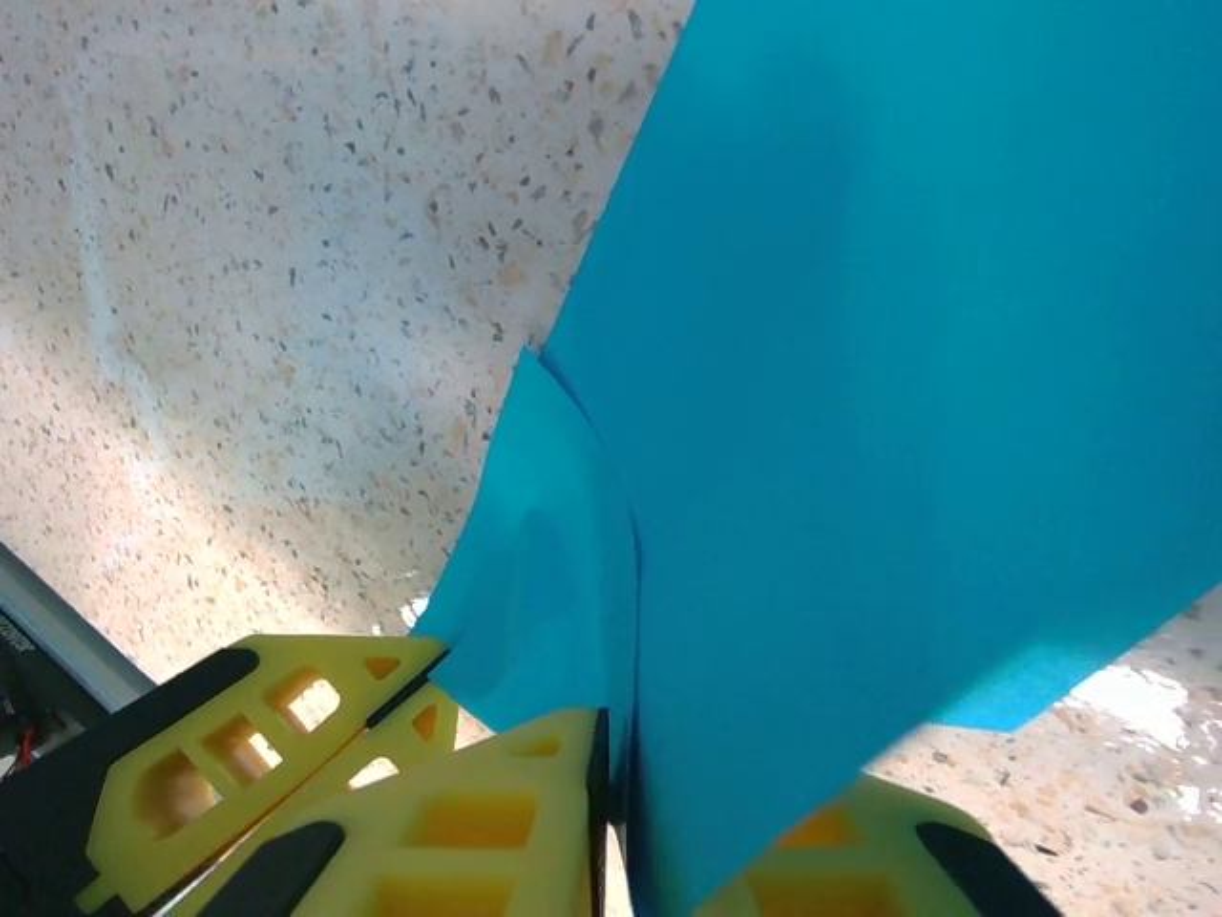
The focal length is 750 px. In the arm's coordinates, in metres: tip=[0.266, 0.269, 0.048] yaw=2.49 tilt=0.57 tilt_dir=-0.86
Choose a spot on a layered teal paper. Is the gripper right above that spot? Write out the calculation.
Layered teal paper: pixel (884, 344)
Where the gripper would land: (753, 599)
Offset right in the picture ~ 0.020 m
Offset up in the picture ~ 0.047 m
Picture right, in the arm's axes = (cos(yaw), sin(yaw)) = (cos(2.49), sin(2.49)) = (-0.795, 0.606)
Picture up, in the arm's axes = (-sin(yaw), cos(yaw)) = (-0.606, -0.795)
Move = offset right * picture right + offset up * picture up = 0.020 * (-0.795, 0.606) + 0.047 * (-0.606, -0.795) = (-0.044, -0.025) m
New position = tip + move = (0.266, 0.269) + (-0.044, -0.025) = (0.222, 0.244) m
Length of the move = sqrt((-0.044)**2 + (-0.025)**2) = 0.051 m
Lined up (within 0.02 m)? 0.051 >= 0.02, so no
